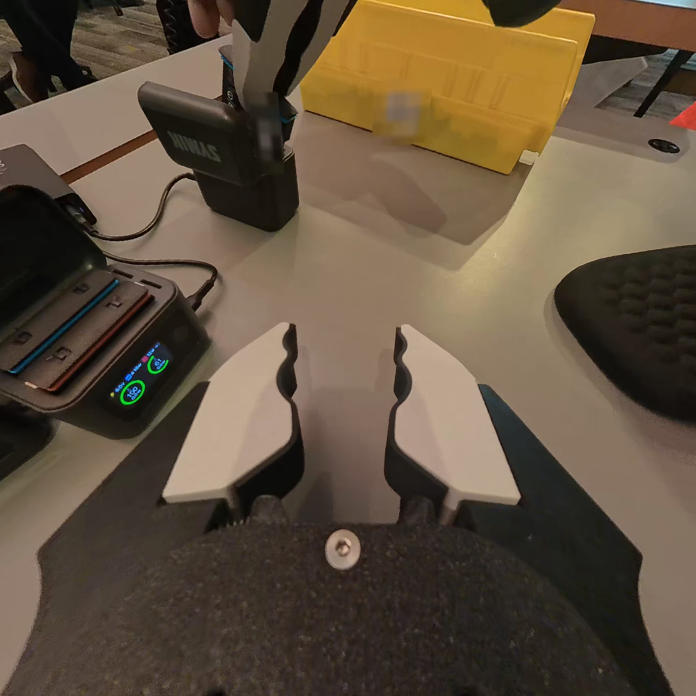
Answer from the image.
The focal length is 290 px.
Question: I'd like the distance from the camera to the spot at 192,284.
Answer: 214 mm

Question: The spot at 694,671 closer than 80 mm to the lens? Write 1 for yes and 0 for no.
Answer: 0

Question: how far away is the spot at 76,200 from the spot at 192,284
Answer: 119 mm

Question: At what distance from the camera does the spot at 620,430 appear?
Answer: 170 mm

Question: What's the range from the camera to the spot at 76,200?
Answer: 226 mm

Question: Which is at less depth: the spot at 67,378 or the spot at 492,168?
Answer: The spot at 67,378

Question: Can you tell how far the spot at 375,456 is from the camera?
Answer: 157 mm

